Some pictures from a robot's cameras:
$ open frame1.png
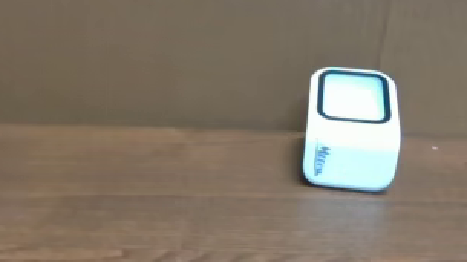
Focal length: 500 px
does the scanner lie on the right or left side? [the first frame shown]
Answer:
right
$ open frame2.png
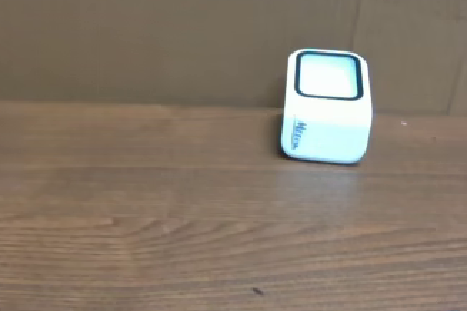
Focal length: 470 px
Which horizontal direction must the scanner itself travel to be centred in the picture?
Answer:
left
